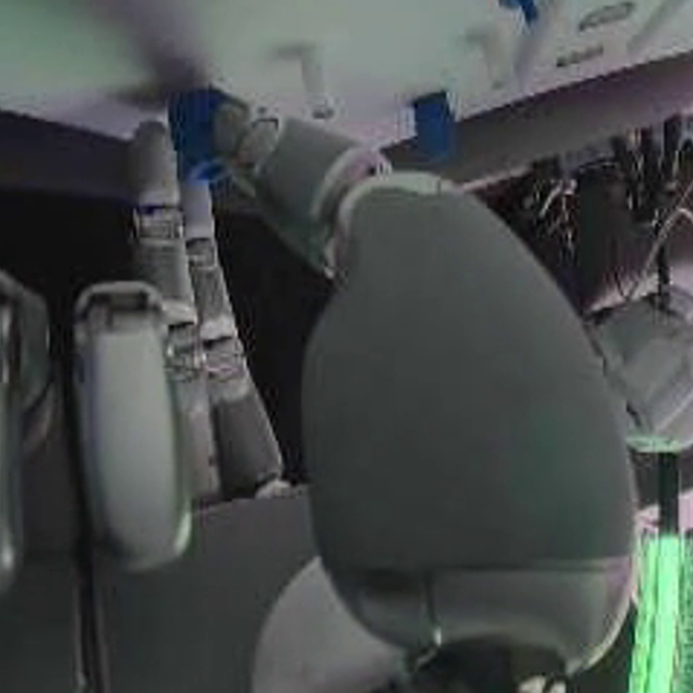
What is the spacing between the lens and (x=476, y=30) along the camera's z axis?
0.410ft

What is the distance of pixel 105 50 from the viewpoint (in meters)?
0.076

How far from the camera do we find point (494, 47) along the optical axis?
140 millimetres

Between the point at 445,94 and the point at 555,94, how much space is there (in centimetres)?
12.6

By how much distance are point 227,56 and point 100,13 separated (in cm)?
4.4

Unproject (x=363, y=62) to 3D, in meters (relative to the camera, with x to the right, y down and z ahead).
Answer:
(0.009, -0.085, 0.131)

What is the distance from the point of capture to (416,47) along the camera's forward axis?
129 mm

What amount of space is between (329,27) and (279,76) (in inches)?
1.10

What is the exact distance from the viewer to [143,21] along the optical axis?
0.073 m

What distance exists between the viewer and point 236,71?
110mm

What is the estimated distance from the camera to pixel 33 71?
6.9 cm

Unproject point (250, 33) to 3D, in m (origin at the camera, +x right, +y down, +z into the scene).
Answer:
(-0.026, -0.072, 0.094)

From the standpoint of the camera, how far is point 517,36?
134 mm

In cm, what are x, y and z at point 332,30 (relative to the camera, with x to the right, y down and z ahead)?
(-0.3, -7.8, 10.4)

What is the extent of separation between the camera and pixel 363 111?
179 mm
